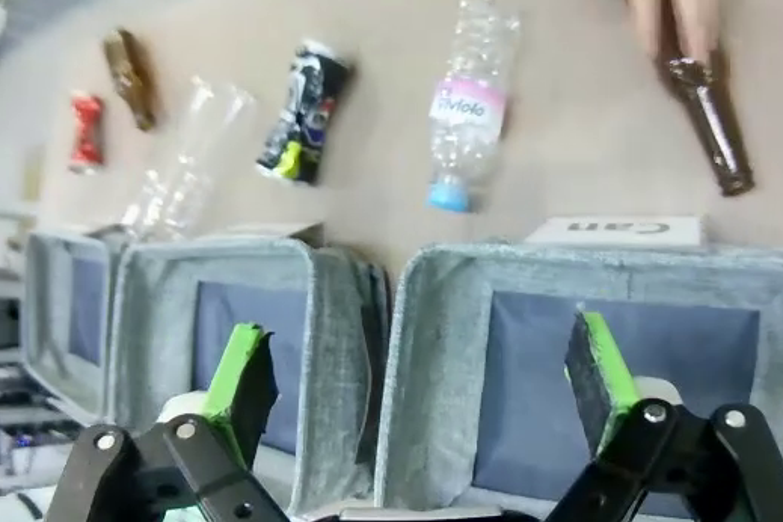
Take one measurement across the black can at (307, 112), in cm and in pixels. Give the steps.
Actual span ≈ 12.3 cm
Edge pixels: (283, 179), (330, 51)
Span in pixels = √((330 - 283)² + (179 - 51)²) = 136 px
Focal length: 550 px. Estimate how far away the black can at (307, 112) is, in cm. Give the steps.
Distance = focal length × actual span / span in pixels = 550 × 12.3 / 136 = 49.7 cm
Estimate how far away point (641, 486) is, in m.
0.074
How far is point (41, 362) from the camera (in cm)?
69.6
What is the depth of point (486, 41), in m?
0.410
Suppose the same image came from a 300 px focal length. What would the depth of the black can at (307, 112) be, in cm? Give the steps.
Distance = focal length × actual span / span in pixels = 300 × 12.3 / 136 = 27.1 cm
